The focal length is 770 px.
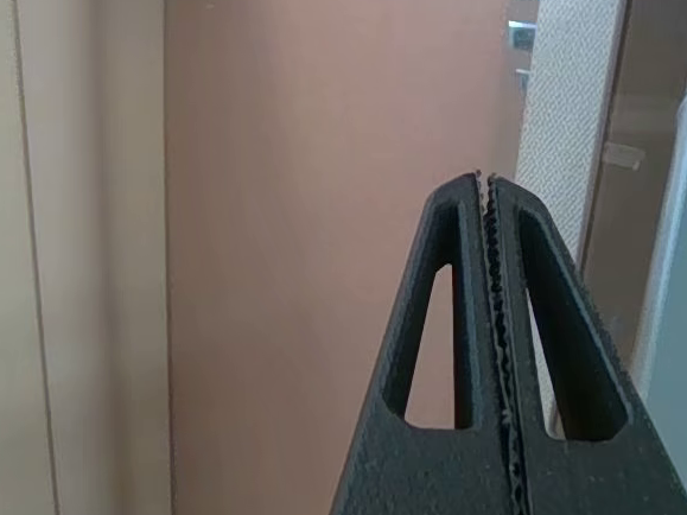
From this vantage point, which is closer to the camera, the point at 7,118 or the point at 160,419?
the point at 7,118

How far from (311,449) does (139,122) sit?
0.808 feet

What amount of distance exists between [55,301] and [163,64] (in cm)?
17.3

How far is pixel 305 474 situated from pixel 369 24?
0.291m

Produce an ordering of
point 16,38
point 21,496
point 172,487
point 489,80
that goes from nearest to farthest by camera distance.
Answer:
point 489,80 → point 16,38 → point 21,496 → point 172,487

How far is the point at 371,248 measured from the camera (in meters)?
0.415

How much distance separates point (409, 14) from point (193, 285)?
11.25 inches

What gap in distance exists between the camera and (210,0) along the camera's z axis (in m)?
0.477

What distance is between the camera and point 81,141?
0.484m

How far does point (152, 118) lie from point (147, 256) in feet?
0.328

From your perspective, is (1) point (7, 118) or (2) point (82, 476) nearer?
(1) point (7, 118)

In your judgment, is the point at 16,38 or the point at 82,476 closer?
the point at 16,38

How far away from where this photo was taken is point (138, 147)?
0.532 metres

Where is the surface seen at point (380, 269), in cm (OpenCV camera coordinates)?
(2.0, 0.7, 41.5)

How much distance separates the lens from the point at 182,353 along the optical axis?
59.8cm

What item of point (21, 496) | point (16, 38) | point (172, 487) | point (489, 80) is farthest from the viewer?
point (172, 487)

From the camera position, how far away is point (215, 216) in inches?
20.71

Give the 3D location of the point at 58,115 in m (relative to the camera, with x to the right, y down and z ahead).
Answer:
(-0.168, -0.084, 0.468)

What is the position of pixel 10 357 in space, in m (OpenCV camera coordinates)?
(-0.204, 0.061, 0.489)

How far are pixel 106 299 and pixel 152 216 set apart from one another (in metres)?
0.067

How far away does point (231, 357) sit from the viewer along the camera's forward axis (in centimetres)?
54.8

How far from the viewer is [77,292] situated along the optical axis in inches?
20.04

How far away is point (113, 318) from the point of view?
0.544 metres
